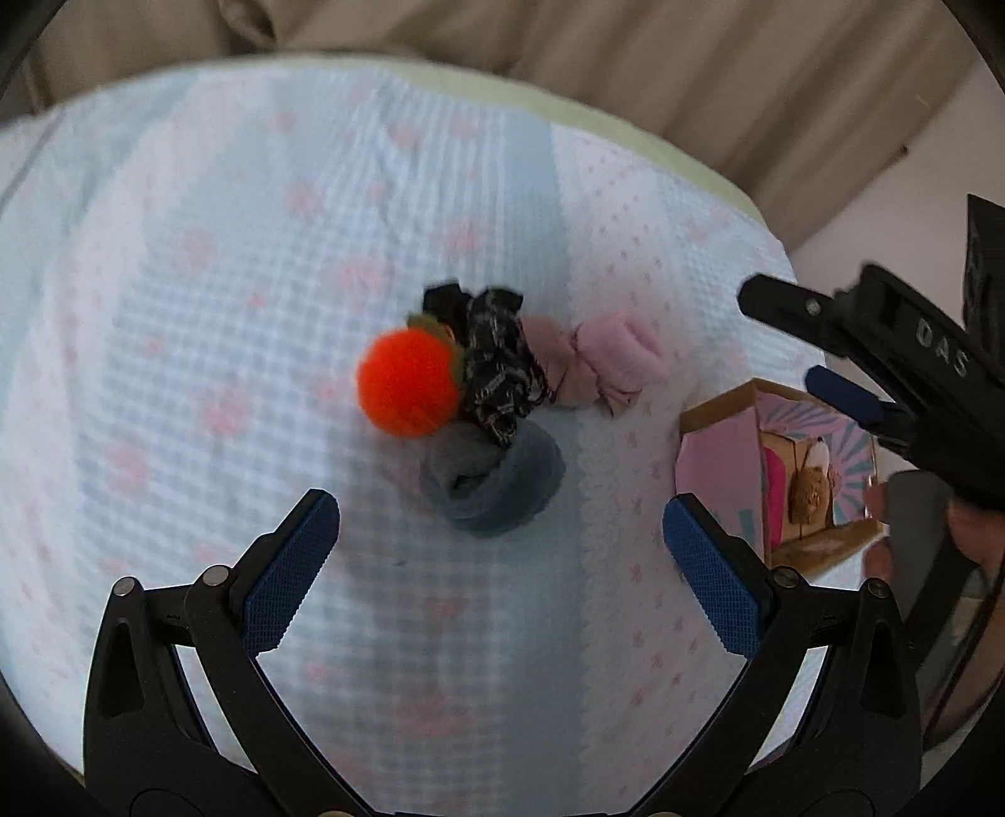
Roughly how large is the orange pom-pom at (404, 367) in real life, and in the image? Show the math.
Actual span ≈ 7.0 cm
Opposite edges: (399, 330), (415, 437)
Span in pixels = √((415 − 399)² + (437 − 330)²) = 108 px
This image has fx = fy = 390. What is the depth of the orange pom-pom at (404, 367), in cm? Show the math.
Depth = focal length × actual span / span in pixels = 390 × 7.0 / 108 = 25.3 cm
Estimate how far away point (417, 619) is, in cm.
22.4
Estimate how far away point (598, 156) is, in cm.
46.7
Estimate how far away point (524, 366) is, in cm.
24.5
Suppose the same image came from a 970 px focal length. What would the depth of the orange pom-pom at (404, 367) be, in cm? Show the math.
Depth = focal length × actual span / span in pixels = 970 × 7.0 / 108 = 62.9 cm
